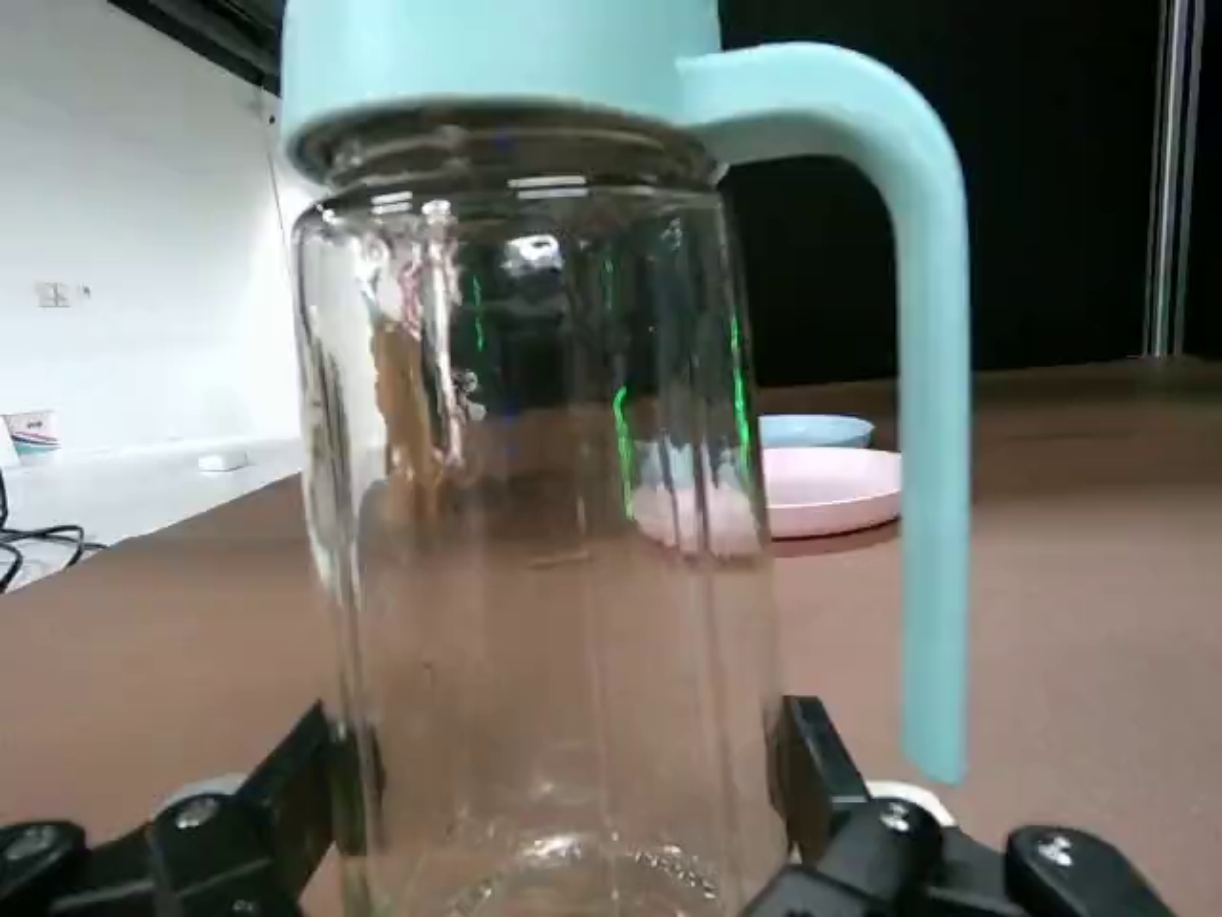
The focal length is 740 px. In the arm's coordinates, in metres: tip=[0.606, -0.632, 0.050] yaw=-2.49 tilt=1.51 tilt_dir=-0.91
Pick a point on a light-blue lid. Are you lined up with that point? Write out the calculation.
Light-blue lid: at (497, 67)
Where the gripper would land, going straight down: (601, 916)
Offset right in the image ≈ 0.006 m (measured in the arm's xy plane; from this camera angle, the point appears left of the landing spot)
Offset up in the image ≈ -0.043 m (measured in the arm's xy plane; from this camera angle, the point appears above the landing spot)
Image right, in the arm's axes = (cos(yaw), sin(yaw)) = (cos(-2.49), sin(-2.49)) = (-0.795, -0.606)
Image up, in the arm's axes = (-sin(yaw), cos(yaw)) = (0.606, -0.795)
Move = offset right · image right + offset up · image up = 0.006 · (-0.795, -0.606) + (-0.043) · (0.606, -0.795) = (-0.031, 0.031) m
Goal = tip + move = (0.606, -0.632) + (-0.031, 0.031) = (0.575, -0.601) m
Distance to move = √((-0.031)² + 0.031²) = 0.044 m
Lined up (within 0.02 m)? 0.044 ≥ 0.02, so no
